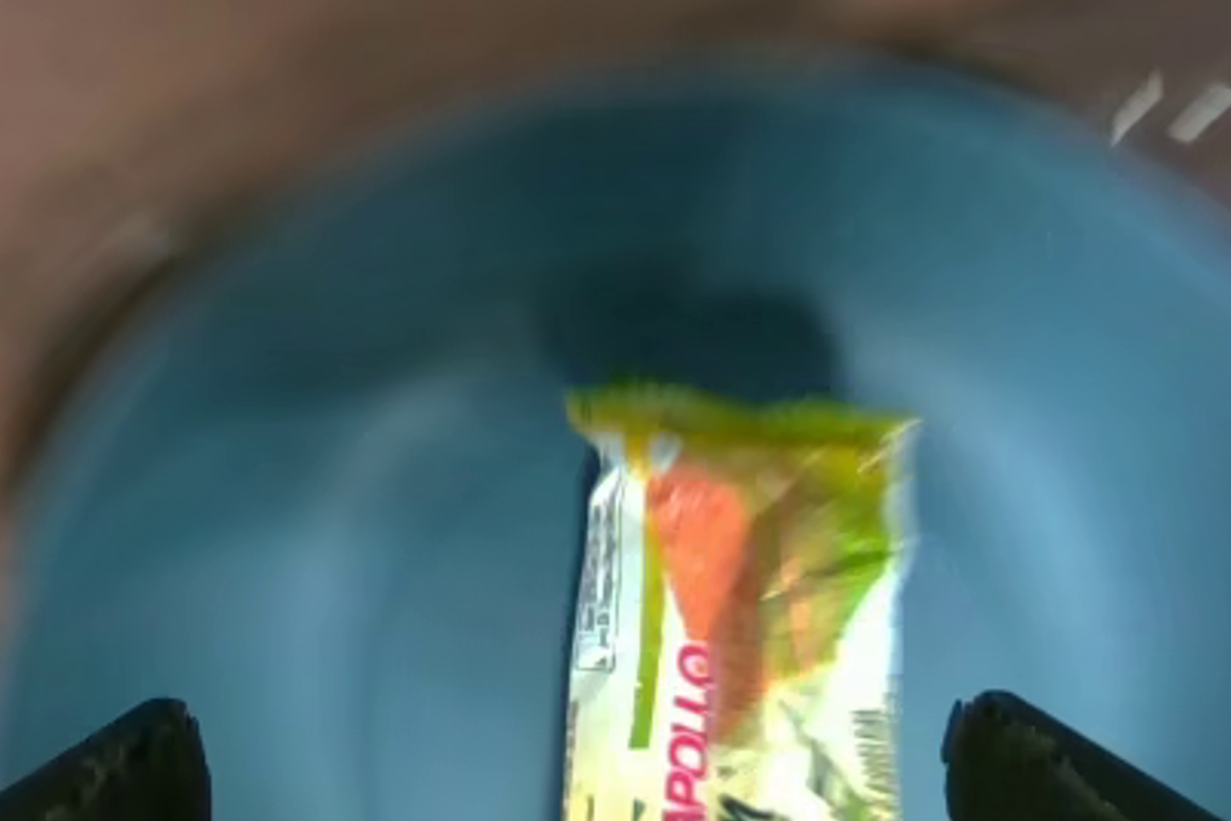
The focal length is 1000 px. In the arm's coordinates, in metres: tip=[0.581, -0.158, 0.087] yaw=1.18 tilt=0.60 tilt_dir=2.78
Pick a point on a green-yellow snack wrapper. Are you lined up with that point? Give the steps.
Green-yellow snack wrapper: at (687, 819)
Going straight down, the gripper lands at: (571, 661)
Offset right in the picture ≈ 0.018 m
Offset up in the picture ≈ -0.024 m
Picture right, in the arm's axes = (cos(yaw), sin(yaw)) = (cos(1.18), sin(1.18)) = (0.381, 0.925)
Picture up, in the arm's axes = (-sin(yaw), cos(yaw)) = (-0.925, 0.381)
Move = offset right · picture right + offset up · picture up = 0.018 · (0.381, 0.925) + (-0.024) · (-0.925, 0.381) = (0.029, 0.008) m
Target = tip + move = (0.581, -0.158) + (0.029, 0.008) = (0.610, -0.150) m
Length of the move = √(0.029² + 0.008²) = 0.030 m
Lined up (within 0.02 m)? 0.030 ≥ 0.02, so no
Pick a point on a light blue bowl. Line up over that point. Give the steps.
Light blue bowl: at (1211, 568)
Going straight down, the gripper lands at: (571, 661)
Offset right in the picture ≈ 0.096 m
Offset up in the picture ≈ 0.016 m
Picture right, in the arm's axes = (cos(yaw), sin(yaw)) = (cos(1.18), sin(1.18)) = (0.381, 0.925)
Picture up, in the arm's axes = (-sin(yaw), cos(yaw)) = (-0.925, 0.381)
Move = offset right · picture right + offset up · picture up = 0.096 · (0.381, 0.925) + 0.016 · (-0.925, 0.381) = (0.022, 0.095) m
Target = tip + move = (0.581, -0.158) + (0.022, 0.095) = (0.603, -0.063) m
Length of the move = √(0.022² + 0.095²) = 0.098 m
Lined up before moving (within 0.02 m)? 0.098 ≥ 0.02, so no
